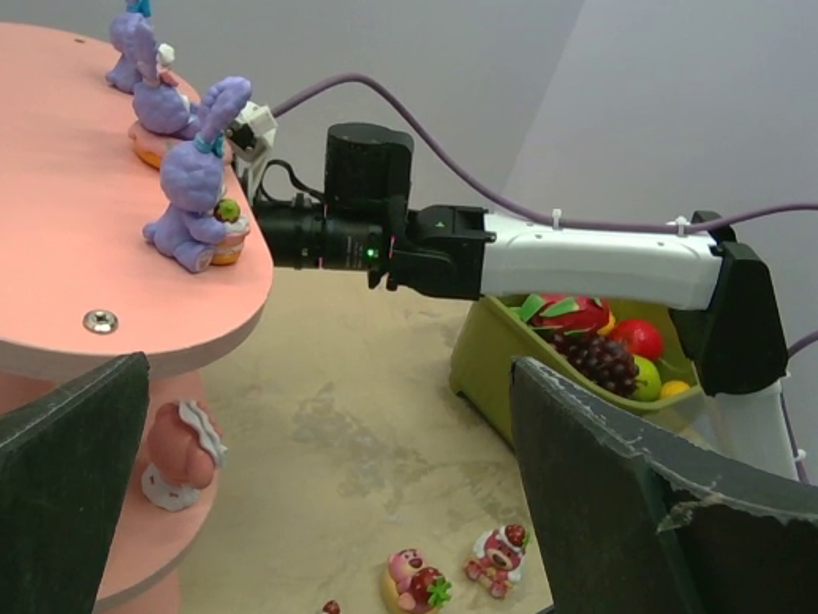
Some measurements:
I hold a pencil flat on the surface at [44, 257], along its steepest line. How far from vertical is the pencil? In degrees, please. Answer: 86°
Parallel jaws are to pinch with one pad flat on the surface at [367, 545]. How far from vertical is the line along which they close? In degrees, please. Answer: 0°
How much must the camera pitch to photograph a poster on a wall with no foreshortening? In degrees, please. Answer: 32°
